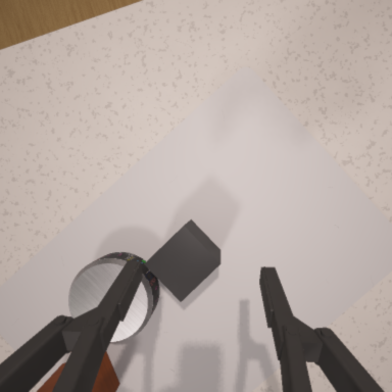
Checking: how far is the can at 99,282 from my camera right now (mm)? Return JSON.
Answer: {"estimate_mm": 250}
So how far away from us is the spot at pixel 289,249 in this picture (mm)? Return JSON.
Answer: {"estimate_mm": 263}
Guess how far the block at 185,261 is from the lens. Report lengths in mm. Return JSON.
Answer: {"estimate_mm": 222}
